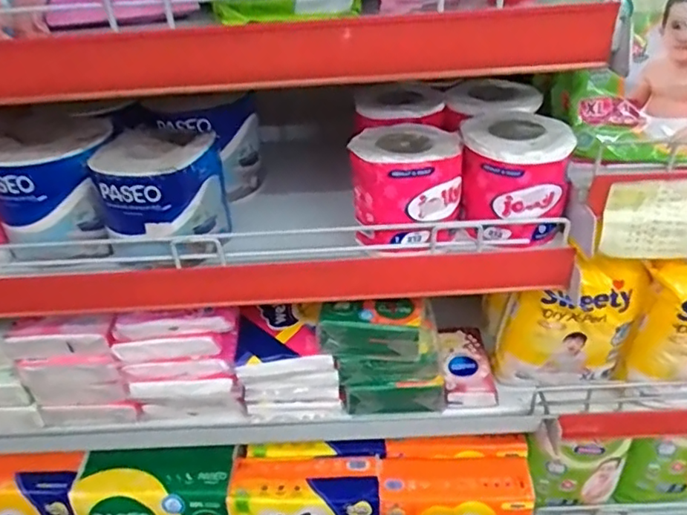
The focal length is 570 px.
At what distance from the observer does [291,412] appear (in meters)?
0.61

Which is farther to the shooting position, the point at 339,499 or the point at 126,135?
the point at 339,499

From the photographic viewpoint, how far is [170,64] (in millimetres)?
398

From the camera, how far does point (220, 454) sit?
0.70 m

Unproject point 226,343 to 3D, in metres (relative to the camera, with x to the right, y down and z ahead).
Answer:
(-0.117, 0.087, 0.572)

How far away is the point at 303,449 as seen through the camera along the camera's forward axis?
709mm

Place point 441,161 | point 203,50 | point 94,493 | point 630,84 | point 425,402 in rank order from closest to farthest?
point 203,50
point 441,161
point 630,84
point 425,402
point 94,493

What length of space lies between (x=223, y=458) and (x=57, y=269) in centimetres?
32.4

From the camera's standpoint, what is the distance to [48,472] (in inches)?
27.01

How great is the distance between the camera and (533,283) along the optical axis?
517 millimetres

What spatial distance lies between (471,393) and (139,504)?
40.8cm

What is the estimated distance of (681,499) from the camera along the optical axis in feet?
2.41

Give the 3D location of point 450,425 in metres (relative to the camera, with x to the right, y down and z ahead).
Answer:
(0.117, 0.184, 0.625)

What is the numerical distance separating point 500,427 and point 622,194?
0.28m

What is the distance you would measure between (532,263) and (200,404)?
14.38 inches

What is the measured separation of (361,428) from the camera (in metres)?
0.62

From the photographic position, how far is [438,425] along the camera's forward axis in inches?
24.58

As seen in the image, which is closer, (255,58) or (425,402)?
(255,58)

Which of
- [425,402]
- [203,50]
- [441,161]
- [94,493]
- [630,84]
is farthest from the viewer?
[94,493]

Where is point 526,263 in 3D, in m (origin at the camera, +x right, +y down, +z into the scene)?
(0.162, 0.006, 0.507)

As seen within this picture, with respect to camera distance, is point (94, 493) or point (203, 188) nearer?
point (203, 188)

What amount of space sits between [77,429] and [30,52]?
1.370ft

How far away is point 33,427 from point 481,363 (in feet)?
1.62
